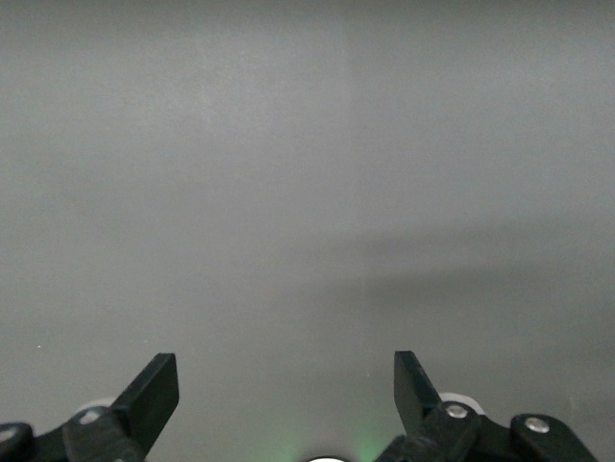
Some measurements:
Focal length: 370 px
The distance from the camera to the surface at (x=35, y=192) is 0.578m.
The depth of the surface at (x=464, y=304) is 0.612m.
The z-distance from the camera to the surface at (x=262, y=119) is 0.551m.
